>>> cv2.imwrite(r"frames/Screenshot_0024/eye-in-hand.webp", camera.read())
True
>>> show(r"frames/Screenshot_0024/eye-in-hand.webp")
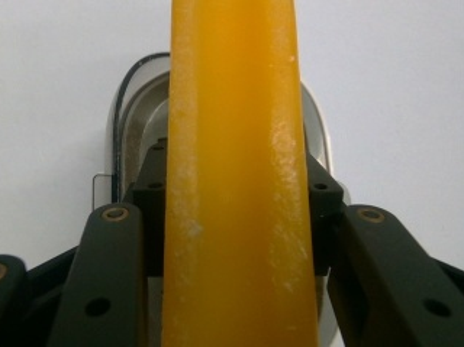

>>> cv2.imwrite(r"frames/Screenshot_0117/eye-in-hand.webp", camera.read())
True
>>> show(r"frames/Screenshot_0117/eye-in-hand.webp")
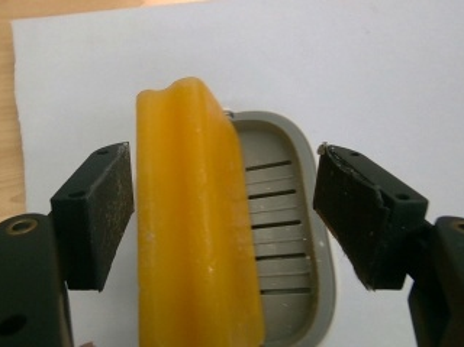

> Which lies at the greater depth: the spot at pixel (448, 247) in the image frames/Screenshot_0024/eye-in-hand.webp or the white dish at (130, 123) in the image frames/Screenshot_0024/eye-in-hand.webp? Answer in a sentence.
The spot at pixel (448, 247) in the image frames/Screenshot_0024/eye-in-hand.webp is the more distant one.
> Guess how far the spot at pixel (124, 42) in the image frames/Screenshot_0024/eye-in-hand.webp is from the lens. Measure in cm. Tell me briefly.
Approximately 17.1 cm.
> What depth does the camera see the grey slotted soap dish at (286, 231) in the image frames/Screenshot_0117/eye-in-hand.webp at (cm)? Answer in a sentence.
The camera is 16.9 cm from the grey slotted soap dish at (286, 231) in the image frames/Screenshot_0117/eye-in-hand.webp.
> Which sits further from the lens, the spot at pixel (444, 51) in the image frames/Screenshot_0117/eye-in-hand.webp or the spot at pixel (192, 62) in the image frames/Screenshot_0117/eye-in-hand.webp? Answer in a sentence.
The farther one is the spot at pixel (444, 51) in the image frames/Screenshot_0117/eye-in-hand.webp.
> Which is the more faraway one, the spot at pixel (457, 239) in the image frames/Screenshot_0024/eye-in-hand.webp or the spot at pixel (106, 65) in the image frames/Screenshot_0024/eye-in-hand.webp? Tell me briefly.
Probably the spot at pixel (457, 239) in the image frames/Screenshot_0024/eye-in-hand.webp.
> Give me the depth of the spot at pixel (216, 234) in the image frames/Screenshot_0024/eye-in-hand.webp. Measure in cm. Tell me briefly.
I'd estimate 7.2 cm.
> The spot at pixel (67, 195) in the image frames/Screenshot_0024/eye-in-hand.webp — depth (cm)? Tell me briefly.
I'd say 14.8 cm.
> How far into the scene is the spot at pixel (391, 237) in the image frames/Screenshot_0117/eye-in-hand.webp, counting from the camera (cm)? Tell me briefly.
I'd estimate 8.0 cm.
